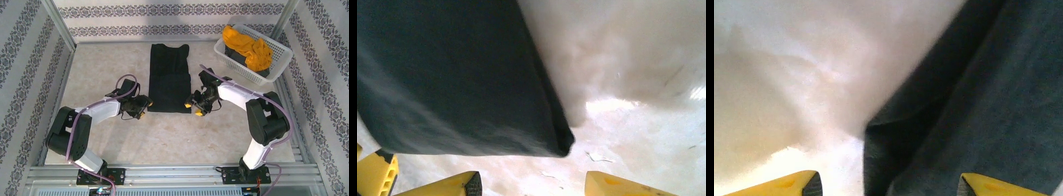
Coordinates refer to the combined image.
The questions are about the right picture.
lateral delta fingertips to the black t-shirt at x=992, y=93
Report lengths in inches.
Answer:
2.0 to the right
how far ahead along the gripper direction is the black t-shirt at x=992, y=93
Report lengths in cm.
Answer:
4.9
